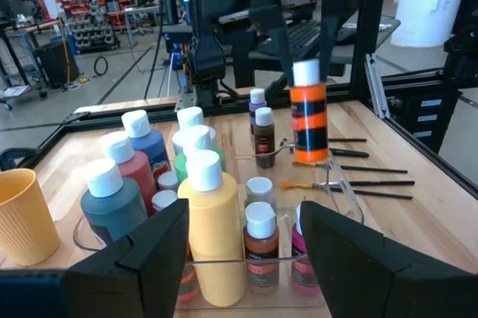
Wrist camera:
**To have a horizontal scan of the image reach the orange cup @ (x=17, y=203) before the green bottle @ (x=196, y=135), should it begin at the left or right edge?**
left

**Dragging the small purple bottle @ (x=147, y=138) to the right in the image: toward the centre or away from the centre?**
toward the centre

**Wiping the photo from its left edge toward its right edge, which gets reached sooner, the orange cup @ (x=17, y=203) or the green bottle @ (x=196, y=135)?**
the orange cup

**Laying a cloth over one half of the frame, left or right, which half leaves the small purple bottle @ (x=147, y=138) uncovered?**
right

